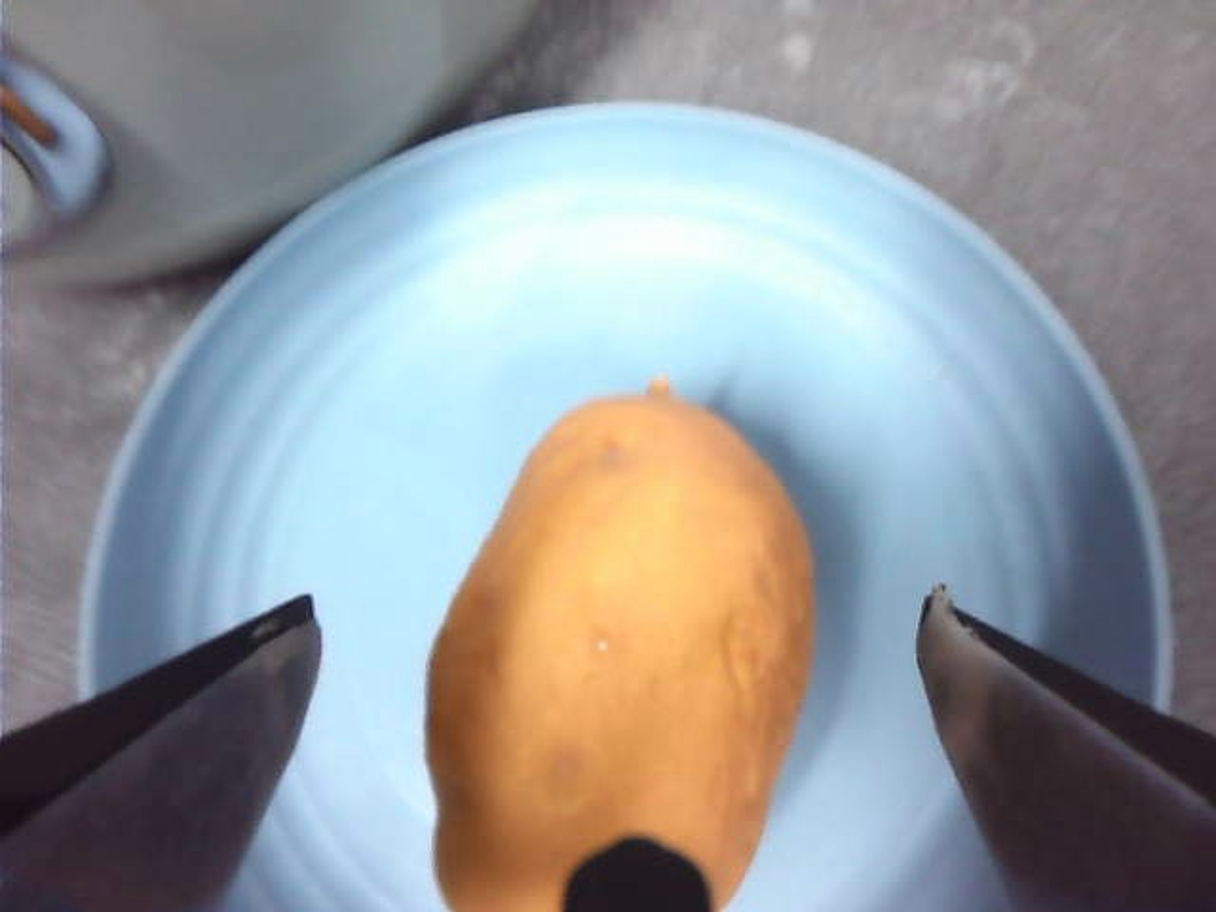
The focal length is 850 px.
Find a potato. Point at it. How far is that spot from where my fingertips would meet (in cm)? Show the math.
Where the fingertips would meet: at (622, 618), depth ≈ 13.4 cm
Potato: at (627, 646), depth ≈ 12.2 cm
Ahead = object depth − fingertip depth = 12.2 − 13.4 = -1.2 cm
Right of the fingertips ≈ 0.1 cm
Down from the fingertips ≈ 0.2 cm
Total distance = √(ahead² + right² + down²) = √((-1.2)² + 0.1² + 0.2²) = 1.2 cm
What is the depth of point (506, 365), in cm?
19.8
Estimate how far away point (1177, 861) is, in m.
0.08
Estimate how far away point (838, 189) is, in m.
0.18
